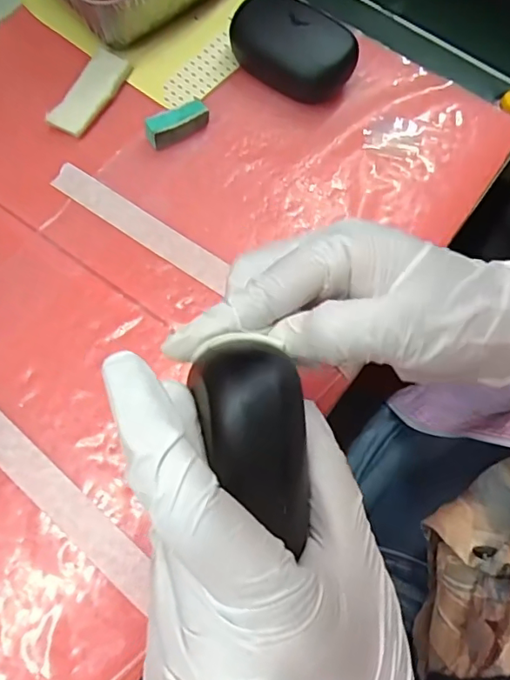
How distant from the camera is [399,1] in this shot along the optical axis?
402 millimetres

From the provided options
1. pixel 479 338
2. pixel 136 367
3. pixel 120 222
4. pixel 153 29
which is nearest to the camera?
pixel 136 367

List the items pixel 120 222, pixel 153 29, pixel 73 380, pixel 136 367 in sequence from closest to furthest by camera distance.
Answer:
pixel 136 367
pixel 73 380
pixel 120 222
pixel 153 29

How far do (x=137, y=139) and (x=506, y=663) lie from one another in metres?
0.334

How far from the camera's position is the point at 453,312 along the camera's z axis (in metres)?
0.185

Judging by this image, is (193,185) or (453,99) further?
(453,99)

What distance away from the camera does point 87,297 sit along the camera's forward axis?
30.9 centimetres

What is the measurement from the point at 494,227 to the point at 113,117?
13.50 inches

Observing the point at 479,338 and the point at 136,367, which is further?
the point at 479,338

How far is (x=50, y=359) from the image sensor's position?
29.6cm

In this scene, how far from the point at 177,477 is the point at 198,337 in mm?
69

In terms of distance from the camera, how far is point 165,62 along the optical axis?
14.54 inches

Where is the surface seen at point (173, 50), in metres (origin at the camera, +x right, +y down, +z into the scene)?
(-0.057, -0.205, 0.374)

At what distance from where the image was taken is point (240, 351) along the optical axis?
7.08 inches

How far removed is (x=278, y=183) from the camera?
34.0cm

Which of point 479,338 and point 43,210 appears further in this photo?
point 43,210

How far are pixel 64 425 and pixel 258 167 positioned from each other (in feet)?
0.651

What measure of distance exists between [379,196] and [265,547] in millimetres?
267

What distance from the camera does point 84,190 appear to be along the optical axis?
0.332 m

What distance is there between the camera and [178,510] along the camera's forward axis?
0.128m

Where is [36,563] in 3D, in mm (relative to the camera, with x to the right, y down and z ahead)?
(-107, 110, 260)

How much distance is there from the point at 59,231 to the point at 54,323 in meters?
0.059

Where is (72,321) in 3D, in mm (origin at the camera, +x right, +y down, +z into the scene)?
(-105, -11, 304)
